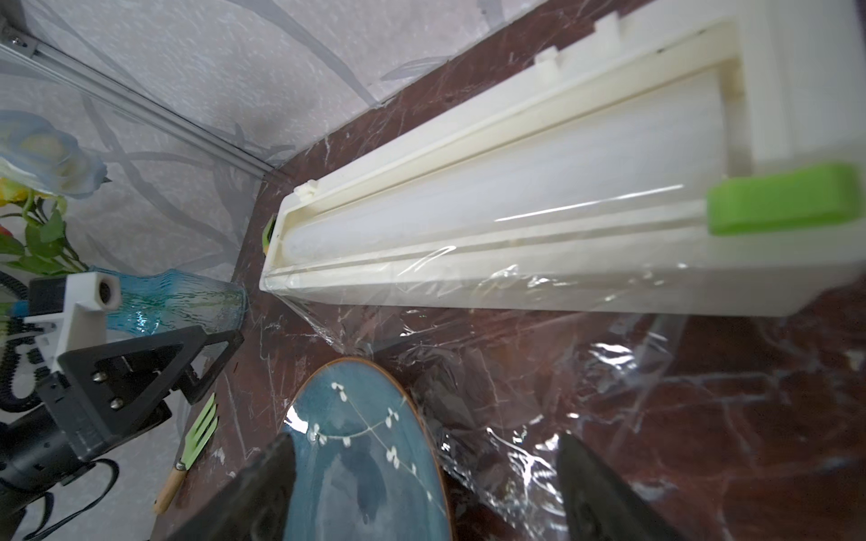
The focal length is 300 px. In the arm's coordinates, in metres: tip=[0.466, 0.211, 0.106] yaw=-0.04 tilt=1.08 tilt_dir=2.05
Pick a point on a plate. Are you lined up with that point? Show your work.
Plate: at (368, 491)
Spot straight below the gripper: (548, 433)
Gap right in the image ~ -0.136 m
Gap up in the image ~ -0.041 m
Image right, in the arm's axes = (cos(yaw), sin(yaw)) = (cos(-0.04), sin(-0.04)) = (0.999, -0.040)
Image up, in the arm's axes = (-sin(yaw), cos(yaw)) = (0.040, 0.999)
Move = gap right * image right + gap up * image up = -0.136 * (0.999, -0.040) + (-0.041) * (0.040, 0.999) = (-0.138, -0.036) m
Goal = tip + move = (0.466, 0.211) + (-0.138, -0.036) = (0.328, 0.175) m
Length of the move = sqrt((-0.138)**2 + (-0.036)**2) = 0.143 m
Lined up (within 0.02 m)? 0.143 >= 0.02, so no
